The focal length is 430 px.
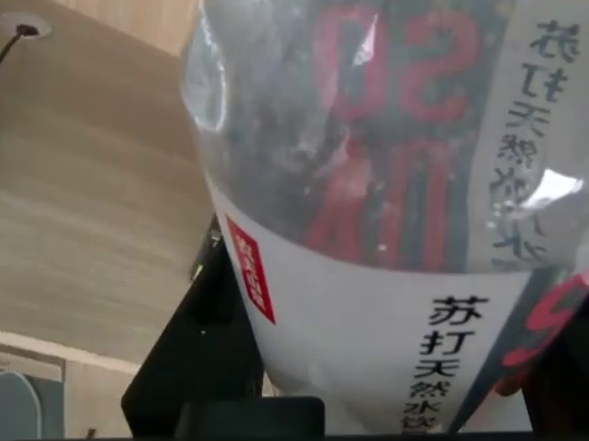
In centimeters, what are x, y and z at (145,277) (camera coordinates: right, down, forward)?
(-15.7, 6.1, 47.5)

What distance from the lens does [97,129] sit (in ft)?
1.792

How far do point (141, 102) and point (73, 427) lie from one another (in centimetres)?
53.5

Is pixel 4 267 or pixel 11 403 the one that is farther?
pixel 11 403

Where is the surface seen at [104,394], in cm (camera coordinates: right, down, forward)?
(-23.9, 22.3, 57.0)

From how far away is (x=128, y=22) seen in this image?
62.4 centimetres

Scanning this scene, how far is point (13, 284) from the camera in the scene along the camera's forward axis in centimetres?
41.9

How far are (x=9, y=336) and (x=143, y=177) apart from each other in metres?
0.220

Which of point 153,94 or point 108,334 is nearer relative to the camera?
point 108,334

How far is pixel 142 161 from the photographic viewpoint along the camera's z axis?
0.551 metres

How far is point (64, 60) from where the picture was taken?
0.576m

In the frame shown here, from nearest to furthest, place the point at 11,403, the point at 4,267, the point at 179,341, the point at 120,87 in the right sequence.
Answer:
the point at 179,341 < the point at 4,267 < the point at 120,87 < the point at 11,403

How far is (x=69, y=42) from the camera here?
59.5cm

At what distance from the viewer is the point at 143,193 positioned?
1.738 ft

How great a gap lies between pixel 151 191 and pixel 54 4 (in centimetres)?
31.9

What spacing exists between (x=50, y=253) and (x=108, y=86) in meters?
0.250

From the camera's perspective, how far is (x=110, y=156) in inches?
21.09

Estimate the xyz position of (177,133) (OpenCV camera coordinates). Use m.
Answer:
(-0.156, -0.119, 0.597)

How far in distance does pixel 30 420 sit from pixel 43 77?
2.235 feet

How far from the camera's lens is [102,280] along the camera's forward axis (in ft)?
1.494

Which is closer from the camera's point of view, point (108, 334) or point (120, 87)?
point (108, 334)

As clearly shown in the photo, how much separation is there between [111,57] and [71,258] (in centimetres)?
30.7

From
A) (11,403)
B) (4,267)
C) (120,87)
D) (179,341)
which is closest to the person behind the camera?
(179,341)
